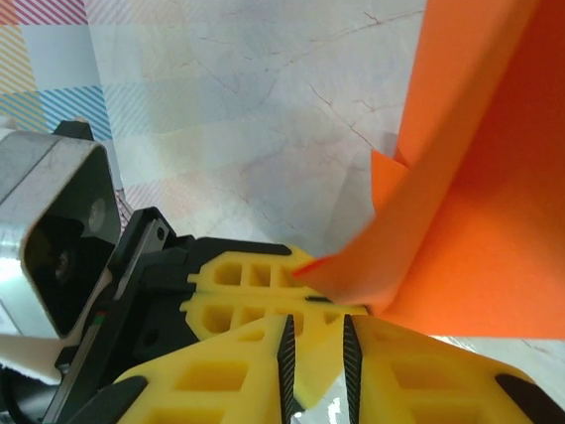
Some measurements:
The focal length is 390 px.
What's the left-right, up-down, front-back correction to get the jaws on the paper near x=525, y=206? right by 5.4 cm, up by 2.3 cm, forward by 2.1 cm
